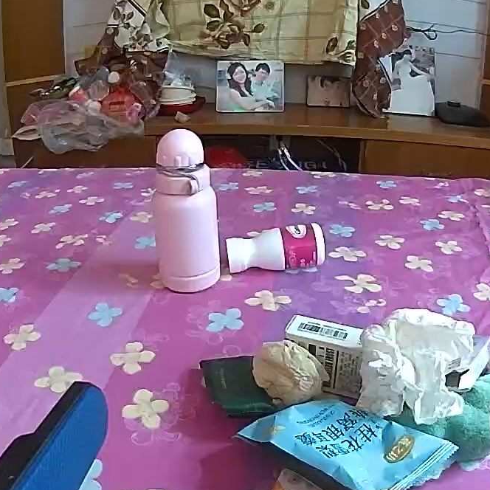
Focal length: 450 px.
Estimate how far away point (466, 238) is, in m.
0.616
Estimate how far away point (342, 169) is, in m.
1.611
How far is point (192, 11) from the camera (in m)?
1.474
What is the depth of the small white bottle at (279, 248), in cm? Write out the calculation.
Physical span ≈ 10.8 cm
Edge pixels: (227, 253), (324, 244)
Span in pixels = √((324 − 227)² + (253 − 244)²) = 97 px
Depth = focal length × physical span ÷ span in pixels = 450 × 10.8 ÷ 97 = 50.1 cm
